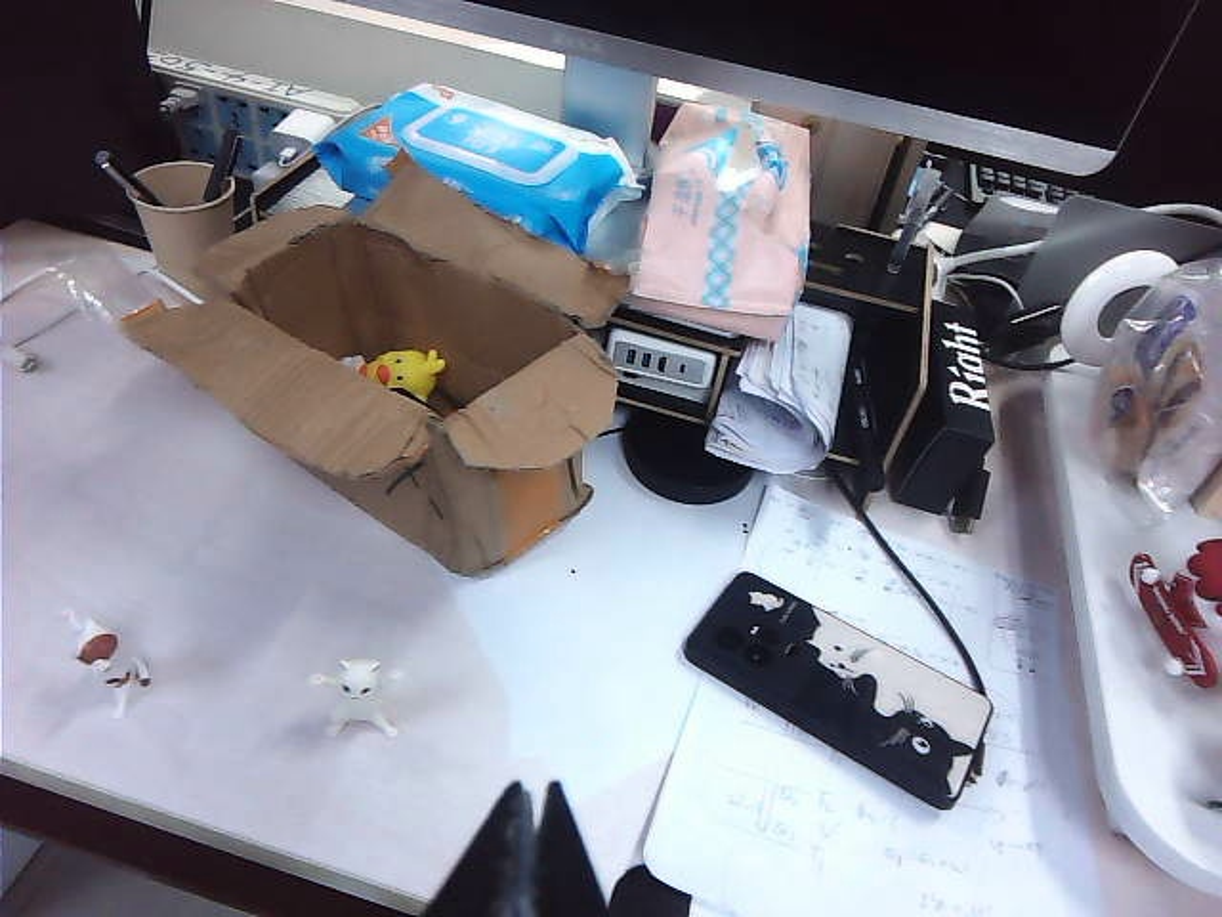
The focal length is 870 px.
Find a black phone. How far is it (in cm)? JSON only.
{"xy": [842, 688], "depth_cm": 50.6}
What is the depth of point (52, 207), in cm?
68.2
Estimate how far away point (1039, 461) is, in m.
0.72
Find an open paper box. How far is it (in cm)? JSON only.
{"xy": [306, 402], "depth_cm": 45.5}
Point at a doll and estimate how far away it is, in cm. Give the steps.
Location: (401, 371)
Edge pixels: (380, 354), (436, 380)
Span in the image = sqrt((436 - 380)**2 + (380 - 354)**2) = 62 px
Actual span ~ 4.3 cm
Depth = focal length * actual span / span in the image = 870 * 4.3 / 62 = 60.3 cm
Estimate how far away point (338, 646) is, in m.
0.50
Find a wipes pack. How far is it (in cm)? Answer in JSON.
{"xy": [487, 151], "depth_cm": 61.3}
